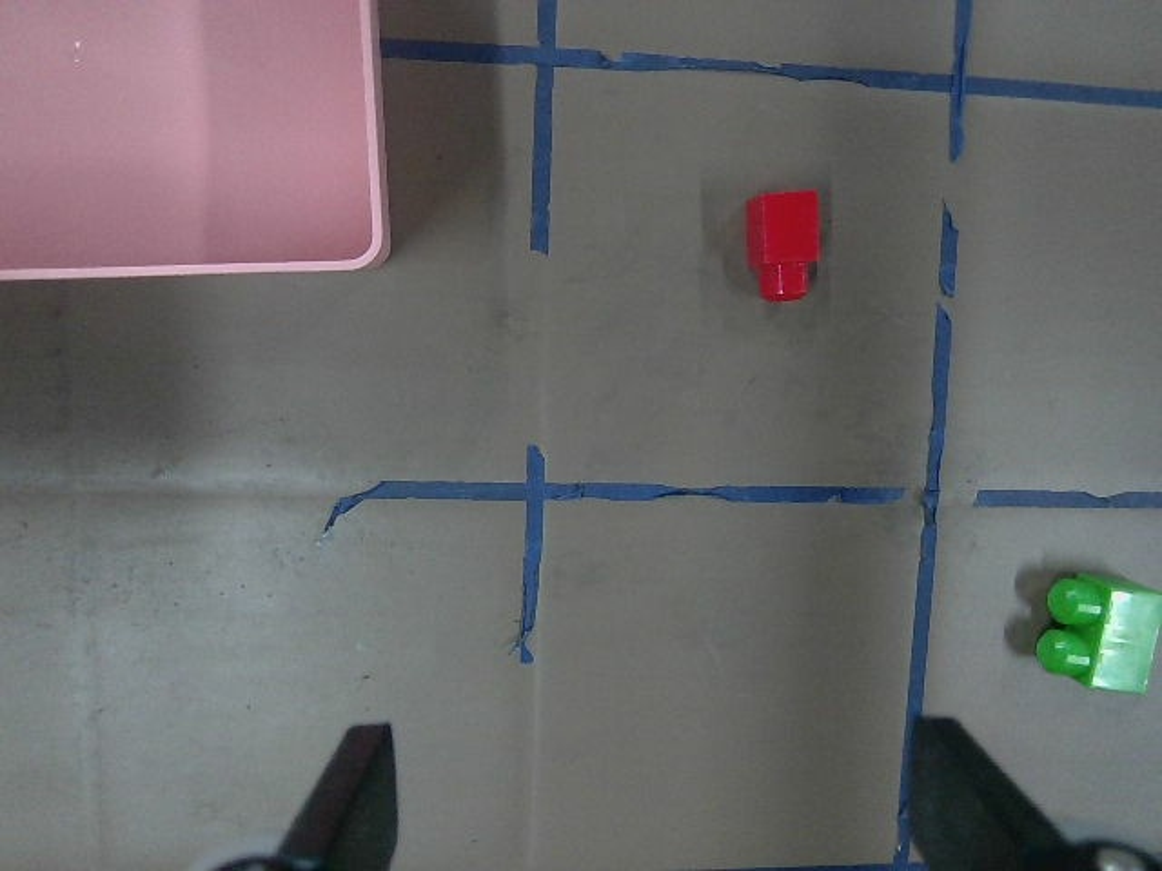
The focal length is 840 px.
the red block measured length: 6 cm
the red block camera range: 45 cm
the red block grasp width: 4 cm
